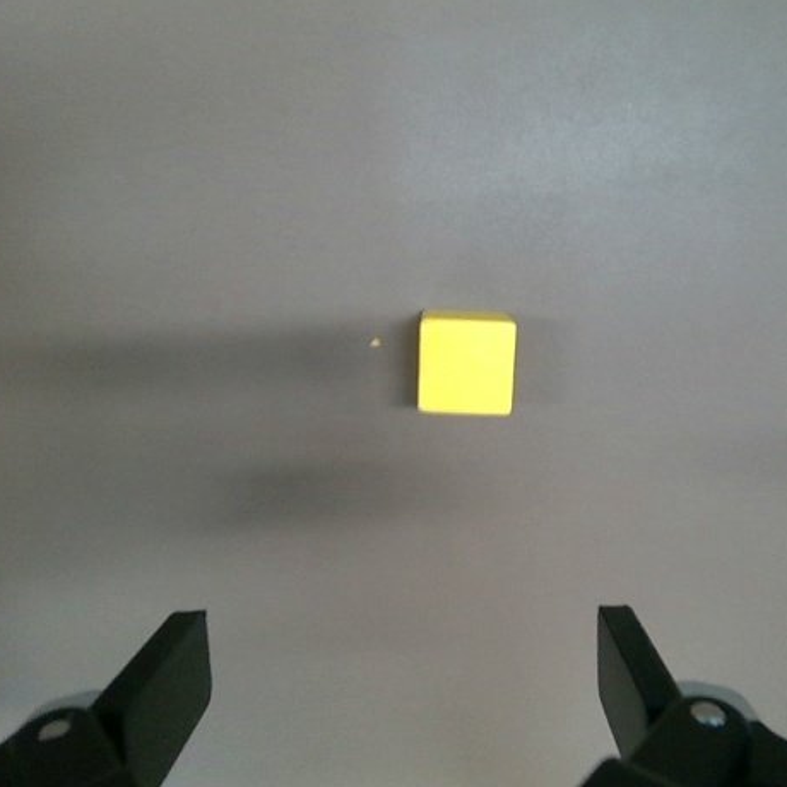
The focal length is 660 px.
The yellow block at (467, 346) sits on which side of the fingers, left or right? For the yellow block at (467, 346), it's right.
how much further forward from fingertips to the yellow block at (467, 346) Around 7.0 in to go.
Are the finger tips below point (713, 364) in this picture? Yes.
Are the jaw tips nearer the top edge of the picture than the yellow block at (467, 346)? No.
